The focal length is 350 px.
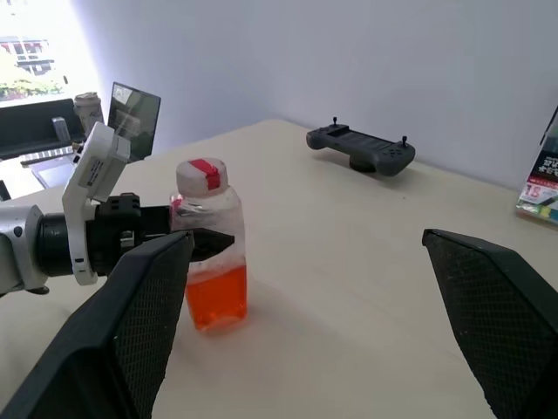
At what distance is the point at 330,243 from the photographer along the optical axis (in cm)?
45.8

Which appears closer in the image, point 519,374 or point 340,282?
point 519,374

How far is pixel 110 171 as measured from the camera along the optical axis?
0.823 ft

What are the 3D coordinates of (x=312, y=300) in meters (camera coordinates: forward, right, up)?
(0.371, 0.040, -0.098)

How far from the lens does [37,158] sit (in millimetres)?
1010

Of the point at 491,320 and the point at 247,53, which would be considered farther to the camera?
the point at 247,53

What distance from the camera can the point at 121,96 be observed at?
1.112 metres

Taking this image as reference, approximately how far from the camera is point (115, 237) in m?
0.263

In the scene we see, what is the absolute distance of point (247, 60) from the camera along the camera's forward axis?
94.3cm

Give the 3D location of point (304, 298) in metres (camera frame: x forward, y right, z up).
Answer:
(0.372, 0.032, -0.097)

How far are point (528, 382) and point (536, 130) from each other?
60.8cm

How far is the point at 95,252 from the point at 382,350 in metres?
0.261

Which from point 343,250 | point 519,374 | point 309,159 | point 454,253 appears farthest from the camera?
point 309,159

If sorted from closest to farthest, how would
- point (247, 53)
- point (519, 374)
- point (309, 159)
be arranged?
point (519, 374)
point (309, 159)
point (247, 53)

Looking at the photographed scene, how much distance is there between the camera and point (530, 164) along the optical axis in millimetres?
546

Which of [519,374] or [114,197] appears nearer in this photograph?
[519,374]

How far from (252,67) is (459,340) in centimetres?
95.9

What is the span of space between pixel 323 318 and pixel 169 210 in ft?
0.608

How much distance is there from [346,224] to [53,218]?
360 millimetres

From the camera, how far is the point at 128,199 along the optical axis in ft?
0.921

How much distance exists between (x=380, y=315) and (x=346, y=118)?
1.740 feet

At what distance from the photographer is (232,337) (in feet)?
1.073

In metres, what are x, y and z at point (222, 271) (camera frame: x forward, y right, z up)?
(0.309, -0.047, -0.056)
